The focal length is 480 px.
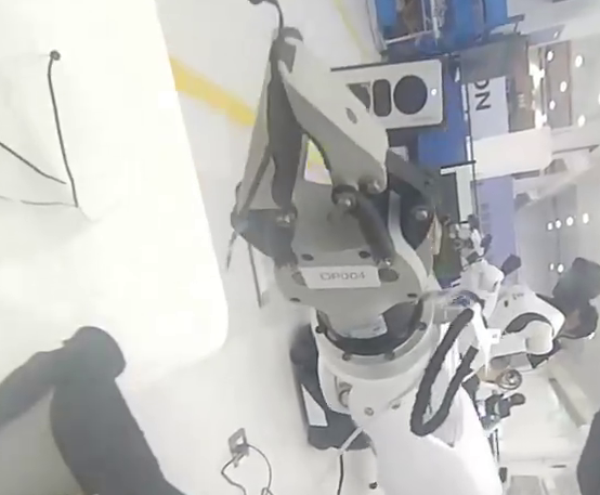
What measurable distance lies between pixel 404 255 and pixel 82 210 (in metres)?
0.293

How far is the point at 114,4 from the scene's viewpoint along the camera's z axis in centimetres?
51.1

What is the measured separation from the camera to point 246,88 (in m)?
2.515

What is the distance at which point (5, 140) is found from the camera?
1.190 feet

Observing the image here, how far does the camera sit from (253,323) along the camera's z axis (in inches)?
81.72

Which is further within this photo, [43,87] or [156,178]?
[156,178]

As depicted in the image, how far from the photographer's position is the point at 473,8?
18.788ft

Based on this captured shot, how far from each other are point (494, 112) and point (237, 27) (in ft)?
14.528

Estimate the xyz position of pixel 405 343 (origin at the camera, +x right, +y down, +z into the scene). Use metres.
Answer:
(0.059, 0.054, 0.257)

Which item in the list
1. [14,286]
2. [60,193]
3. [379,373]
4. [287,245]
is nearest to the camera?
[287,245]

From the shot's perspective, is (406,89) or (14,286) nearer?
(406,89)

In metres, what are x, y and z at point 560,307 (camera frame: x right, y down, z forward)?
(1.152, 0.261, 1.974)

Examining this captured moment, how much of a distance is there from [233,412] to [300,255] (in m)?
1.706

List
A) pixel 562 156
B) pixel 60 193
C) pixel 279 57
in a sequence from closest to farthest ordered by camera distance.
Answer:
pixel 279 57, pixel 60 193, pixel 562 156

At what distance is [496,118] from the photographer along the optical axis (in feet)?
19.938

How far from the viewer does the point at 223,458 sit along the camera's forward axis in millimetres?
1651

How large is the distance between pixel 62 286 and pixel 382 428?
245mm

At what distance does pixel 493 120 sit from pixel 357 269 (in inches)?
256.21

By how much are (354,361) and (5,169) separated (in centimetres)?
25.2

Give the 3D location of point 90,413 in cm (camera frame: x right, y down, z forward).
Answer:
(-4.2, 3.5, 10.0)

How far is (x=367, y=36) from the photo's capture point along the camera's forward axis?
5402 mm

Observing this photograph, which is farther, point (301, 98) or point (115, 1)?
point (115, 1)

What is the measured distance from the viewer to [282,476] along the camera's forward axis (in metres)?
2.002
